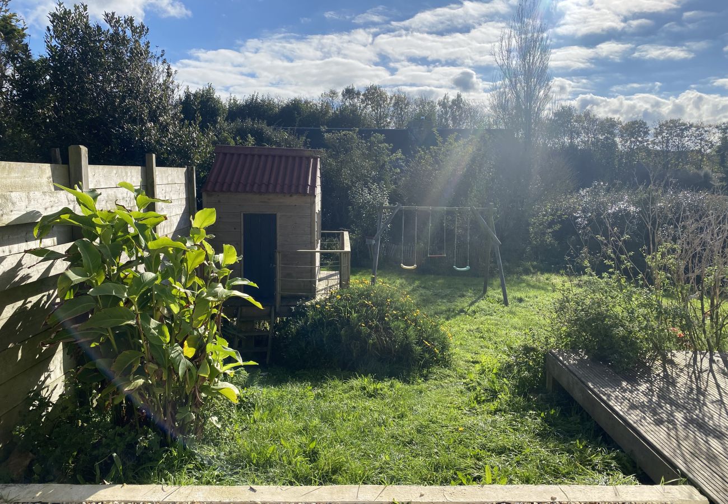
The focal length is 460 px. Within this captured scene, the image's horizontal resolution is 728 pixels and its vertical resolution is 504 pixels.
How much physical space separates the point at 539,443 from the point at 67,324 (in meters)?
3.77

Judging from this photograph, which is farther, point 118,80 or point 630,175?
point 630,175

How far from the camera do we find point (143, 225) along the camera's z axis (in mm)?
3211

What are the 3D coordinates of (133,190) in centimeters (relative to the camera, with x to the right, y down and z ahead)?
(-174, -46, 351)

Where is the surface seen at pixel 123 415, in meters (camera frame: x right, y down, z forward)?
(-1.81, 1.23, 3.48)

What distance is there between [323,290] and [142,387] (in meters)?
5.77

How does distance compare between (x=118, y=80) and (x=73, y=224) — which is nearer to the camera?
(x=73, y=224)

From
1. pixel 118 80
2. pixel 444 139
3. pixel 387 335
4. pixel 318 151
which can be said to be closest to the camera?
pixel 387 335

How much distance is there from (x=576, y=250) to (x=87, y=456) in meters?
15.9

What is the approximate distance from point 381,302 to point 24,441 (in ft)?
16.4

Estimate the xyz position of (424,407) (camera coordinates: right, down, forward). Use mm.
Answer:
(635, 1624, 4844)

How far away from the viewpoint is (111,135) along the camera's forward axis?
11.6 metres

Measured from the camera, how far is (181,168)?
6926mm

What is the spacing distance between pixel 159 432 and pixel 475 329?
634 cm

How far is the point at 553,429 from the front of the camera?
4.23 metres

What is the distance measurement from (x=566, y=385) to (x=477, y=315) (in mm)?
5070

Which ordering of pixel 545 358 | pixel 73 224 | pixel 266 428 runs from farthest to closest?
pixel 545 358 > pixel 266 428 > pixel 73 224

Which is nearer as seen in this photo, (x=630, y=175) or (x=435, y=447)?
(x=435, y=447)

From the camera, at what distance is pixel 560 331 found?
5.69 meters

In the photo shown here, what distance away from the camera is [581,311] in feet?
17.2

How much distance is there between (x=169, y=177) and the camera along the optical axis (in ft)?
20.4

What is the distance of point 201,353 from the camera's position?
11.7ft

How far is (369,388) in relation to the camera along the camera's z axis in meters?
5.47
